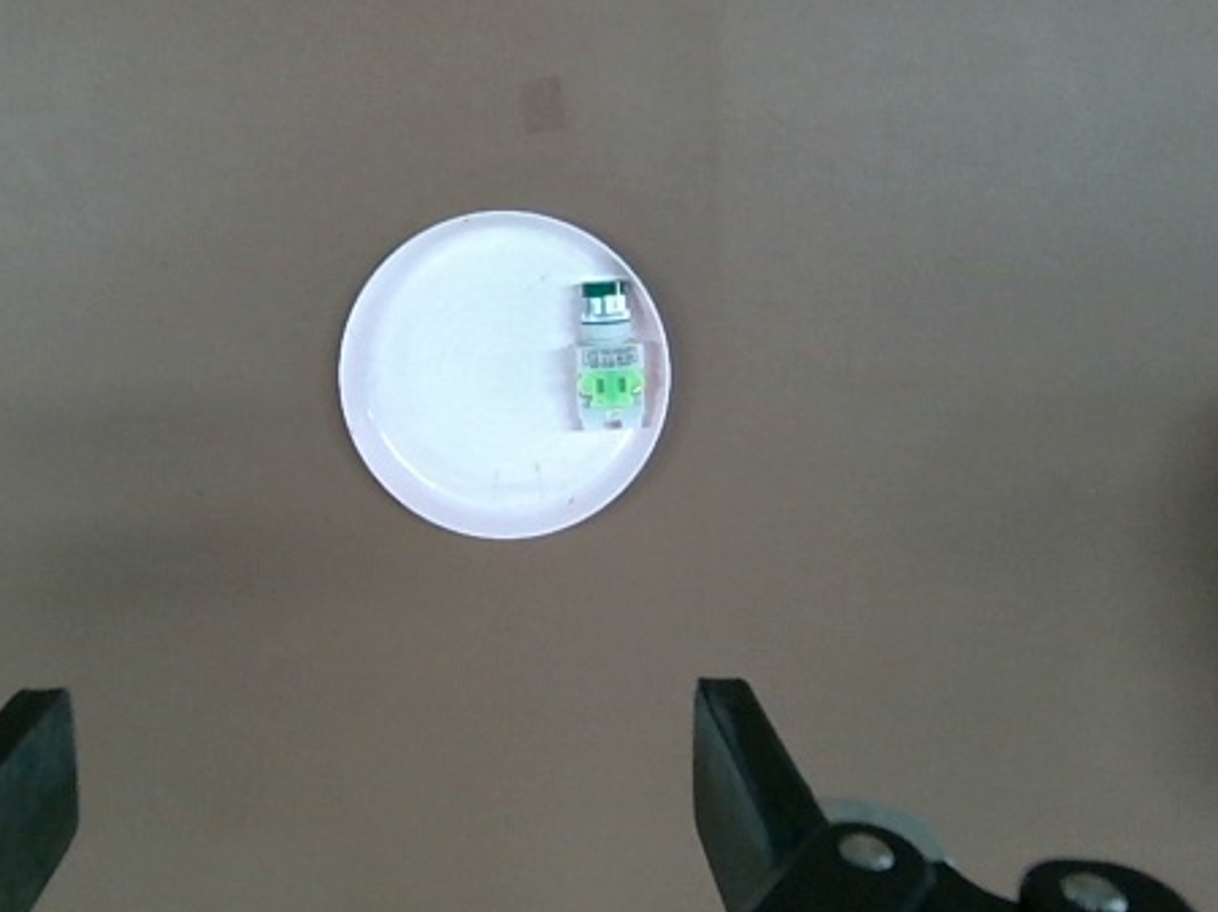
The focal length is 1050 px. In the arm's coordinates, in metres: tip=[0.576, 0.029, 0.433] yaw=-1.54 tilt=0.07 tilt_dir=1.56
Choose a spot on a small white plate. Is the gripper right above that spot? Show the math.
Small white plate: at (464, 326)
Going straight down, the gripper lands at: (494, 352)
Gap right in the picture ≈ -0.018 m
Gap up in the picture ≈ 0.016 m
Picture right, in the arm's axes = (cos(yaw), sin(yaw)) = (cos(-1.54), sin(-1.54)) = (0.031, -1.000)
Picture up, in the arm's axes = (-sin(yaw), cos(yaw)) = (1.000, 0.031)
Move = gap right · picture right + gap up · picture up = -0.018 · (0.031, -1.000) + 0.016 · (1.000, 0.031) = (0.015, 0.018) m
Target = tip + move = (0.576, 0.029) + (0.015, 0.018) = (0.591, 0.047) m
Length of the move = √(0.015² + 0.018²) = 0.023 m
Lined up (within 0.02 m)? 0.023 ≥ 0.02, so no
